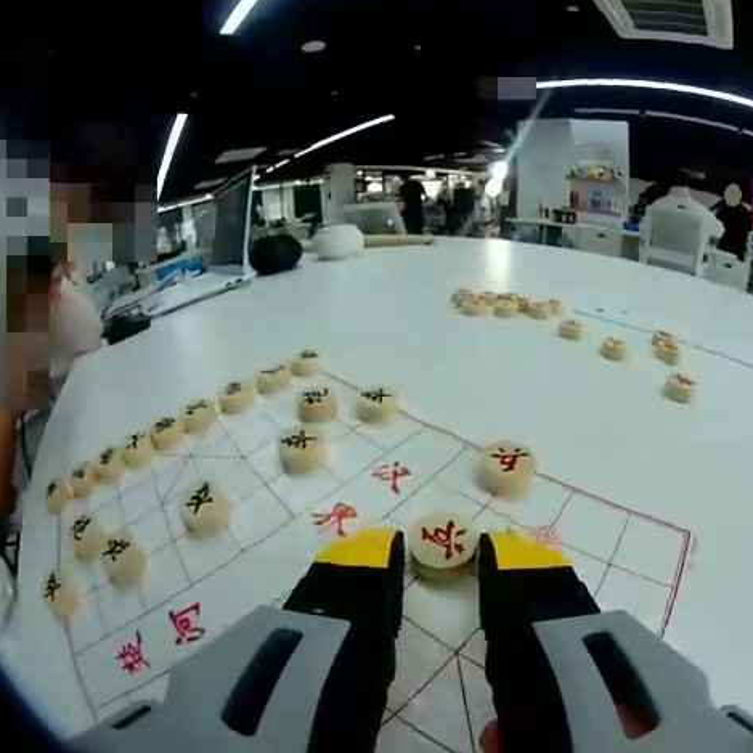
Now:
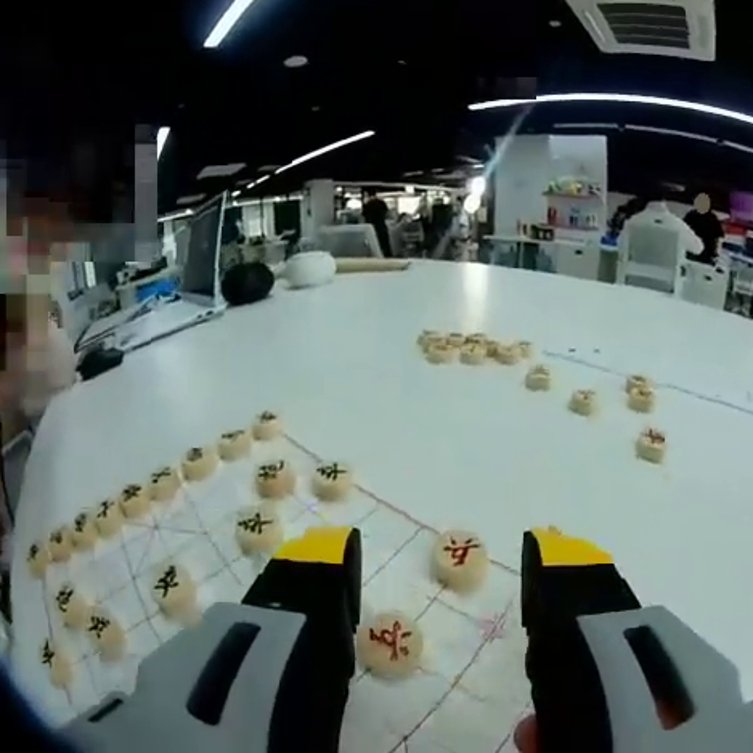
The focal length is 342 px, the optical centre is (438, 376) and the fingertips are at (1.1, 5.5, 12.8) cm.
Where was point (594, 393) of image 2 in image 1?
[624, 343]
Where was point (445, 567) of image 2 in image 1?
[494, 473]
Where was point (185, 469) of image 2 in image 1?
[222, 403]
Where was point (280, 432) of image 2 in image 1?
[319, 370]
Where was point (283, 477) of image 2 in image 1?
[326, 403]
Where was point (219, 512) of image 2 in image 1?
[257, 439]
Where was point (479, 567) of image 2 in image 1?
[528, 476]
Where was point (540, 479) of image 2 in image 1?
[576, 409]
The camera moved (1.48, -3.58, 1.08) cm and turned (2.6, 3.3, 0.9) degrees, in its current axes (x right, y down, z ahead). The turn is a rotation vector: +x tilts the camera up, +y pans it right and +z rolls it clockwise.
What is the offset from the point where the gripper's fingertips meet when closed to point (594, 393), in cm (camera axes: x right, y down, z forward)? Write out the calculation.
Match in image 1: (624, 343)
Lens distortion: too large to triangulate
Depth by eye ≈ 27.3 cm
Right of the camera ≈ 13.5 cm
Down from the camera ≈ 1.4 cm
Offset = (right, down, depth) - fingertips = (13.5, 1.4, 27.3) - (1.1, 5.5, 12.8) = (12.4, -4.1, 14.5) cm
Between the fingers? no
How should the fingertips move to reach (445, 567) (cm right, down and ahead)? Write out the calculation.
Match in image 1: (494, 473)
Lens distortion: too large to triangulate
Depth by eye ≈ 13.7 cm
Right of the camera ≈ 0.3 cm
Down from the camera ≈ 8.6 cm
Offset = (right, down, depth) - fingertips = (0.3, 8.6, 13.7) - (1.1, 5.5, 12.8) = (-0.8, 3.1, 0.9) cm
Between the fingers? no
